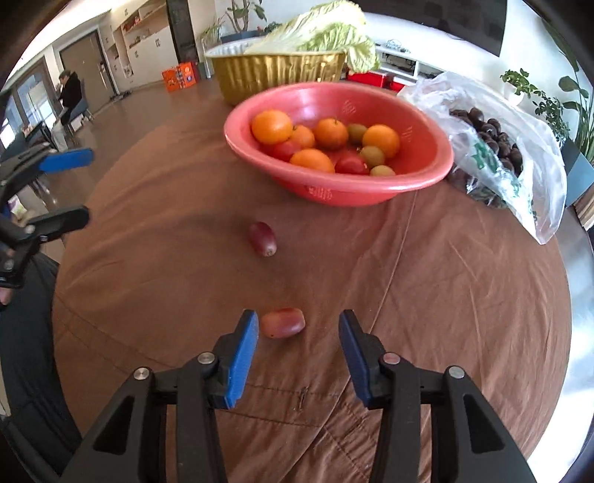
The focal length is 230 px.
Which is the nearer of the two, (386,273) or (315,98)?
(386,273)

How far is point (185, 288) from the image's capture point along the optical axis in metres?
0.15

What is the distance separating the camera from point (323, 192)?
147mm

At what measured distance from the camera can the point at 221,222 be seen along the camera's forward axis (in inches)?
6.96

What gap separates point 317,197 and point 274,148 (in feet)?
0.22

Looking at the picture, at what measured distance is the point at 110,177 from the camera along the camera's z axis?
23.6 centimetres

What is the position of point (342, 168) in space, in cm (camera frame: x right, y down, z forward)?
(3.6, -7.2, 17.2)

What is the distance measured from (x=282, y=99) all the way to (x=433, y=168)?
17.2cm

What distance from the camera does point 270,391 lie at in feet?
0.37

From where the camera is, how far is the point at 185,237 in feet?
0.56

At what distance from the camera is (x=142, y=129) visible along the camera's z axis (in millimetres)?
1431

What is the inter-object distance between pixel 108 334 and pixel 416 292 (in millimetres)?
238

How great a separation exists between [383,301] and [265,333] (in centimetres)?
7.8

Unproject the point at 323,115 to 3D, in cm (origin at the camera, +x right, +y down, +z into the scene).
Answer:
(3.0, -16.5, 22.7)

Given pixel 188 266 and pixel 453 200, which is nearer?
pixel 188 266

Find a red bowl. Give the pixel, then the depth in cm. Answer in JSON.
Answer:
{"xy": [427, 178], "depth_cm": 11.7}

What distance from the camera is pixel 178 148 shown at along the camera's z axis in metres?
0.24

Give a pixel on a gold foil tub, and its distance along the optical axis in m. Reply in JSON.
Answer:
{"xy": [278, 72], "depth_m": 0.224}

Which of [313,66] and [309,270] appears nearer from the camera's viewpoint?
[309,270]
